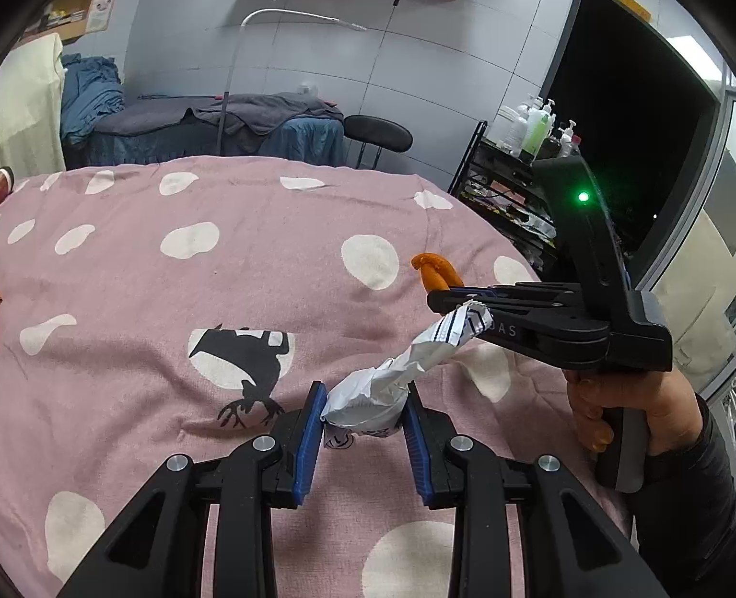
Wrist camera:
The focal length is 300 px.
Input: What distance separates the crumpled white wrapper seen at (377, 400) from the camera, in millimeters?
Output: Around 98 millimeters.
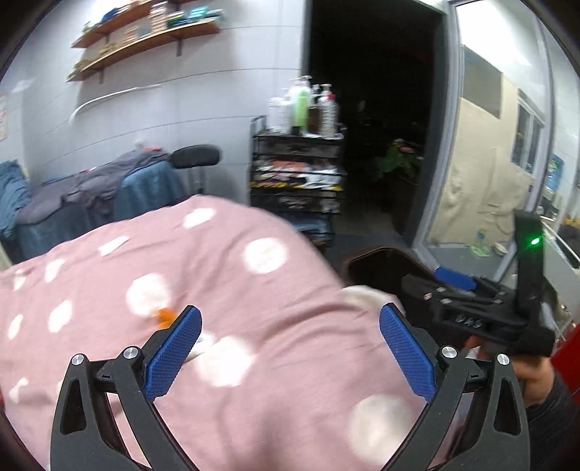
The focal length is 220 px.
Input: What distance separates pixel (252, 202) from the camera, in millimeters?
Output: Around 749 millimeters.
